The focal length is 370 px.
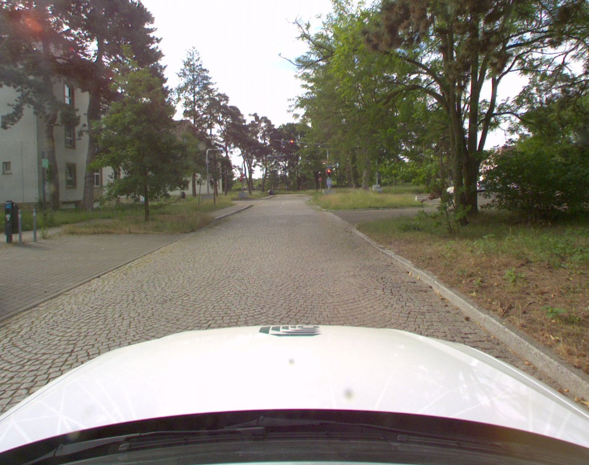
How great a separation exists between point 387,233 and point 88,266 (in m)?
7.47

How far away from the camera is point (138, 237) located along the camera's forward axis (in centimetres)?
1345

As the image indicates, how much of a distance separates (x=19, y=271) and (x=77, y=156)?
28.2 meters

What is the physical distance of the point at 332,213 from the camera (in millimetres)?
22229

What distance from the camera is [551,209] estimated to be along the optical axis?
10.8 m

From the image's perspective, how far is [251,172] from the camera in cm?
6701

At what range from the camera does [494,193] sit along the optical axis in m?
11.4

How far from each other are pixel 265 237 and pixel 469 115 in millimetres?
7762

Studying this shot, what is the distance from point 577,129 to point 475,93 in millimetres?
3545

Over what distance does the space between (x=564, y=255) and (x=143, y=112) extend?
52.4ft

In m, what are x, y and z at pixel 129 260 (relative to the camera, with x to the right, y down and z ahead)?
(-4.12, 0.66, 9.17)

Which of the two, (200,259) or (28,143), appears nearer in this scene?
(200,259)

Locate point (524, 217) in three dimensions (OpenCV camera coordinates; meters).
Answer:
(6.73, -0.47, 11.03)

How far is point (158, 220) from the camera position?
57.7ft

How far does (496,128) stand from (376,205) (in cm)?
1095

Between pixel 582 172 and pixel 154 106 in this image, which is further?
pixel 154 106

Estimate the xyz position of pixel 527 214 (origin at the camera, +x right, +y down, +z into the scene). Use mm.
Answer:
(6992, -563, 11320)

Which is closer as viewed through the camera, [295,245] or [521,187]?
[295,245]

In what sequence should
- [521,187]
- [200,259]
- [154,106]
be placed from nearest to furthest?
[200,259], [521,187], [154,106]

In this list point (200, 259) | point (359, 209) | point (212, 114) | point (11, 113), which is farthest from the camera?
point (212, 114)

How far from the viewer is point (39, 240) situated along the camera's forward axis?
1280 centimetres

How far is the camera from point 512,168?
10274 millimetres

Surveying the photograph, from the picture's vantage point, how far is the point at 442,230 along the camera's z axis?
10.6 meters
